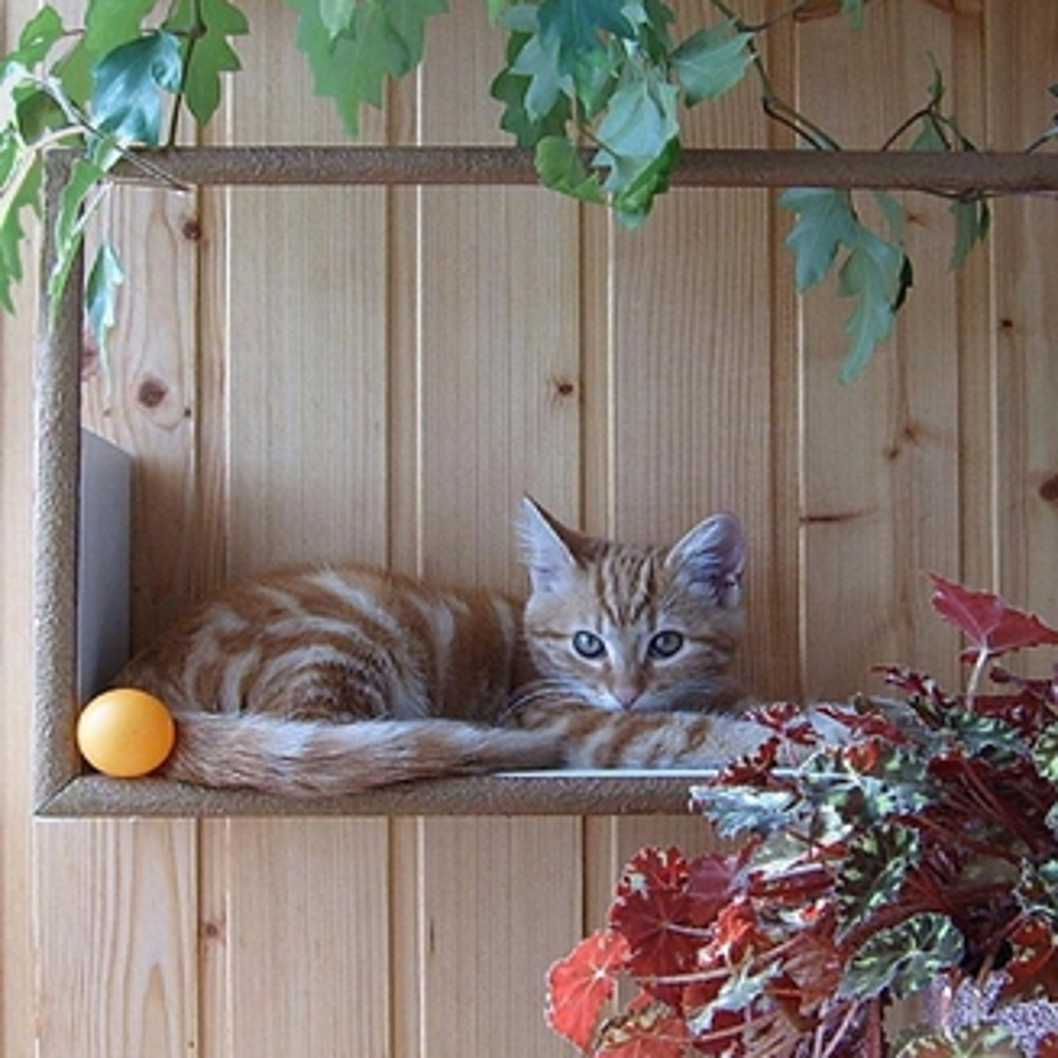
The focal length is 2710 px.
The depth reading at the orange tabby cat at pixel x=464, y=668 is 1192 mm.
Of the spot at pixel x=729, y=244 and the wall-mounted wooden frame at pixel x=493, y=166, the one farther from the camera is the spot at pixel x=729, y=244.
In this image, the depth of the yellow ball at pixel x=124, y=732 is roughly 1031 mm.
